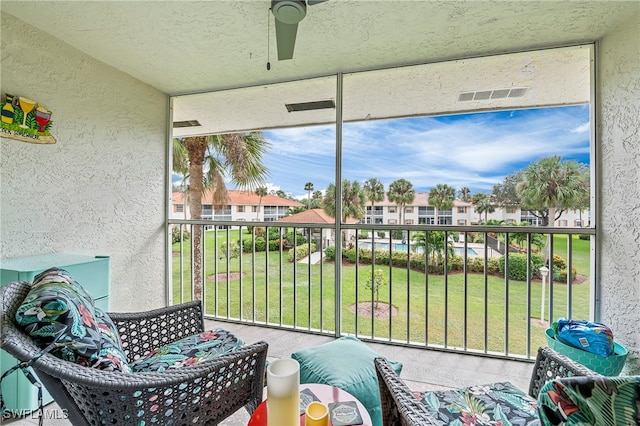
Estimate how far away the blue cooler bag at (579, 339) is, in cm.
174.3
